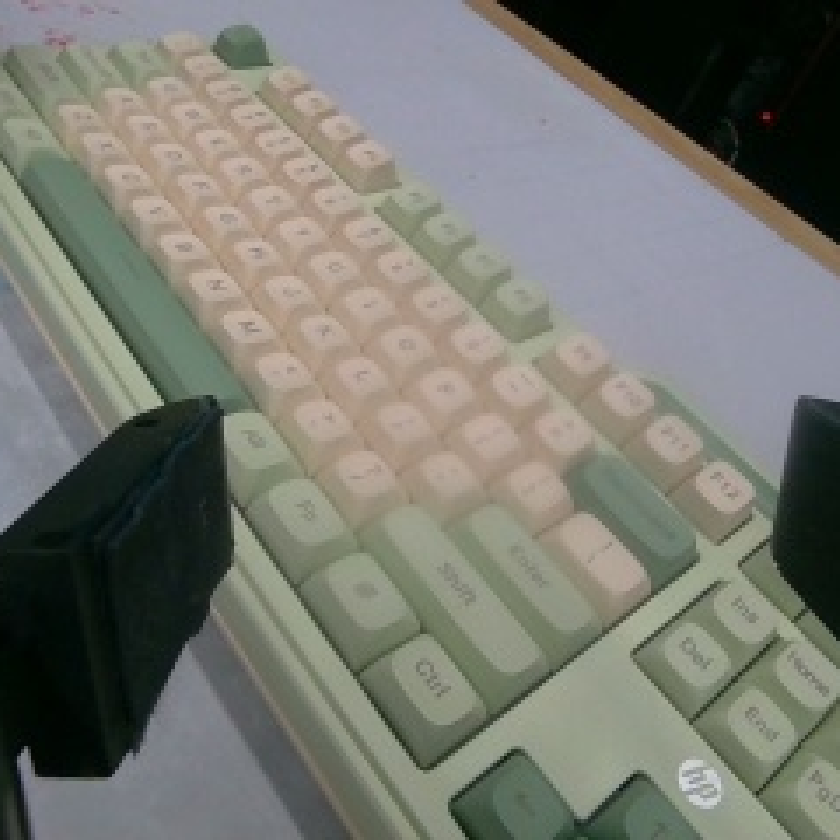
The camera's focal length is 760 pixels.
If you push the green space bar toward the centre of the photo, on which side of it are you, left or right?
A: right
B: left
B
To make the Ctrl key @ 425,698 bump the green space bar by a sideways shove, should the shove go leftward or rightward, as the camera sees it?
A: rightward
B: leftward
B
